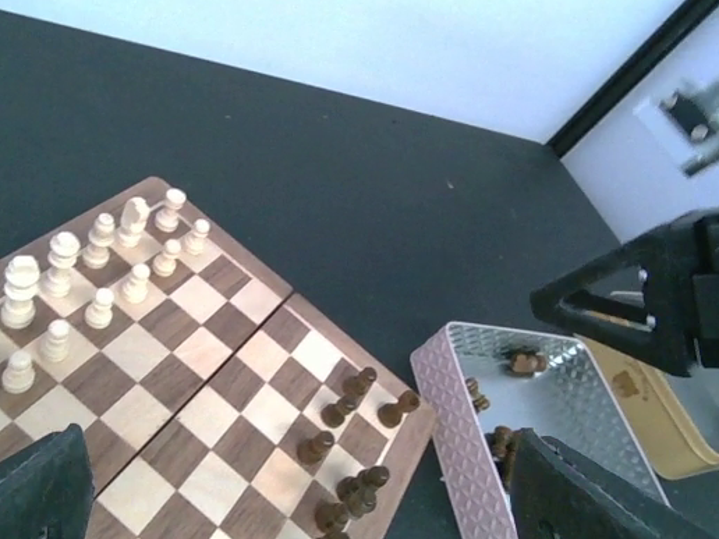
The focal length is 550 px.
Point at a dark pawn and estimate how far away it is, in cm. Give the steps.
Location: (312, 449)
Endpoints: (298, 458), (333, 440)
Apparent size = sqrt((333 - 298)**2 + (458 - 440)**2) = 39 px
True size ~ 2.4 cm
Depth = focal length * true size / apparent size = 550 * 2.4 / 39 = 33.8 cm
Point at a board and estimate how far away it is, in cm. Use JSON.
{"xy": [194, 428], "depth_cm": 31.9}
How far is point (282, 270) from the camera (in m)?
0.46
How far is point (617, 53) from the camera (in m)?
0.82
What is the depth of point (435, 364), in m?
0.43
